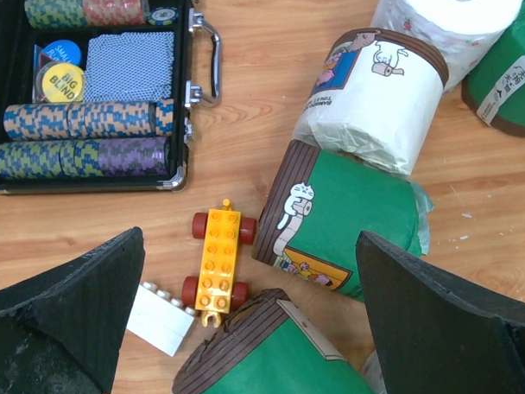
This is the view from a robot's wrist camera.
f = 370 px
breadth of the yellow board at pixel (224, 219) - 0.03 m.
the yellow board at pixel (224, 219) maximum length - 0.11 m.
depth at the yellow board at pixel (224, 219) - 0.36 m.
